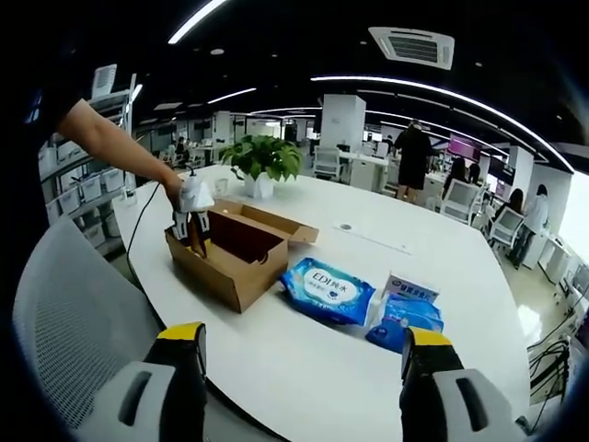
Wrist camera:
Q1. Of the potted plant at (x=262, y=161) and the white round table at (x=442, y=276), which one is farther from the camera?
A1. The farther one is the potted plant.

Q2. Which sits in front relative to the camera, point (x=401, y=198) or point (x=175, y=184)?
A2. That's point (x=175, y=184).

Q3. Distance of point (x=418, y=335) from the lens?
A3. 8.2 cm.

